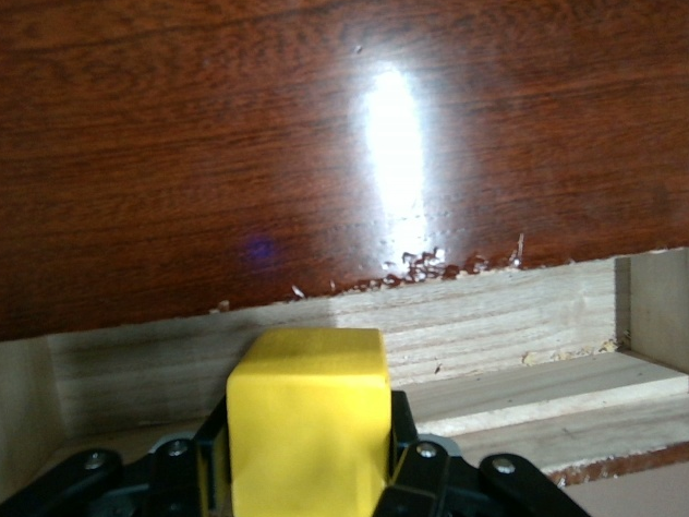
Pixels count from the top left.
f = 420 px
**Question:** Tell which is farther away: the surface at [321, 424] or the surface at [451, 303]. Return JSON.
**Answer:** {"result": "surface at [451, 303]"}

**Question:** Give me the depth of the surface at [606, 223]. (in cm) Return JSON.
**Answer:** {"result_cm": 12.9}

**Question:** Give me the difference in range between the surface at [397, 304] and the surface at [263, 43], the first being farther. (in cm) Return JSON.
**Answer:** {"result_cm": 9.9}

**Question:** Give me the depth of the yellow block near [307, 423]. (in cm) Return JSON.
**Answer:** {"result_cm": 13.0}

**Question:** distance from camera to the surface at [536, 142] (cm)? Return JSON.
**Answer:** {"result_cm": 12.4}

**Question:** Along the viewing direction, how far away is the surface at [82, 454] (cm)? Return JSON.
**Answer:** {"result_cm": 11.0}

